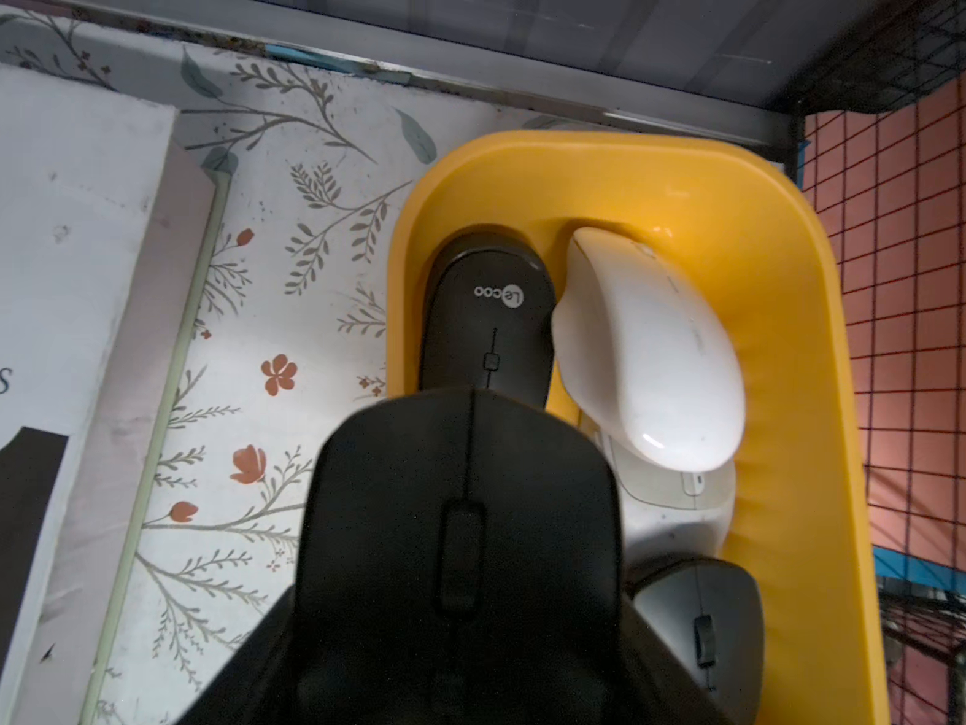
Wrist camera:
[request] At what distance from the camera does the grey mouse at (696, 597) appear in inches? Just the number.
[reply] 6
[request] Which is further into the scene, the black mouse at (491, 293) or the white mouse at (647, 359)?
[reply] black mouse
